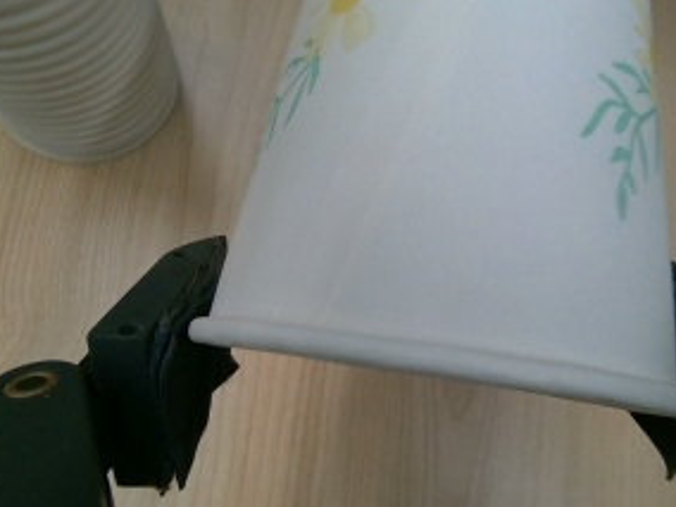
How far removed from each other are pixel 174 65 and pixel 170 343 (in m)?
0.170

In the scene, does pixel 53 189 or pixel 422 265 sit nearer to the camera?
pixel 422 265

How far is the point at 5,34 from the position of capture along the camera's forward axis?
0.134m

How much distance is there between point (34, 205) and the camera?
0.202m

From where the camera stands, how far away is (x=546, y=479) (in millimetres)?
200

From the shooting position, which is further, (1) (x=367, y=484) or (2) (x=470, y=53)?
(1) (x=367, y=484)

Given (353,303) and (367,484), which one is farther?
(367,484)

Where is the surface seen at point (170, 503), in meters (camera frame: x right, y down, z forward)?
(-0.060, 0.089, 0.184)

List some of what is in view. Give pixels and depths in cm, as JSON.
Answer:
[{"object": "cup", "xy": [467, 182], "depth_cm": 6.2}]

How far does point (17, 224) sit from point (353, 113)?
181 millimetres

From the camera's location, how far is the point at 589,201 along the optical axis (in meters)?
0.063

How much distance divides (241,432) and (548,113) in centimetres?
16.5

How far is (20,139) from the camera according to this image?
0.663 ft

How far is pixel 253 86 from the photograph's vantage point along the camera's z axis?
223mm

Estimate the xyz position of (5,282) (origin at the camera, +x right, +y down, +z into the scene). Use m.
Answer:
(-0.123, 0.011, 0.195)

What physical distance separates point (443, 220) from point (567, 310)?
1.8 centimetres

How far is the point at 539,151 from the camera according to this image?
6.3 cm

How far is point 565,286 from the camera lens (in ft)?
0.197
